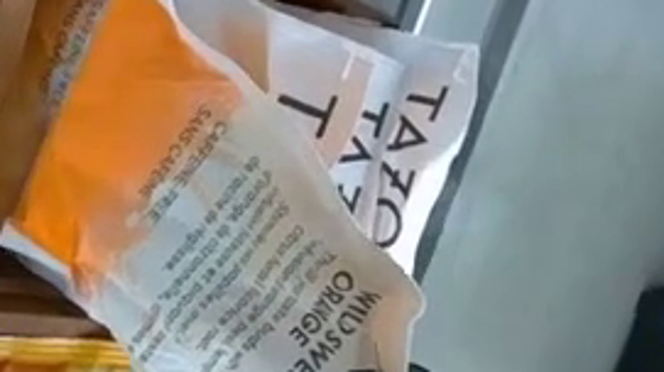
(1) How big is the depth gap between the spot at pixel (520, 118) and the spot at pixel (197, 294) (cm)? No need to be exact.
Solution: 159 cm
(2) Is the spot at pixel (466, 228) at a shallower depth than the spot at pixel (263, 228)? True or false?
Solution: False
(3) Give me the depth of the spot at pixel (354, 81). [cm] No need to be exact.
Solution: 15 cm
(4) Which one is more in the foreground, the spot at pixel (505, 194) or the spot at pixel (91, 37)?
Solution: The spot at pixel (91, 37)
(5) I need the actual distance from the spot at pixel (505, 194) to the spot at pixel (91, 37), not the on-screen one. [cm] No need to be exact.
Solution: 167 cm
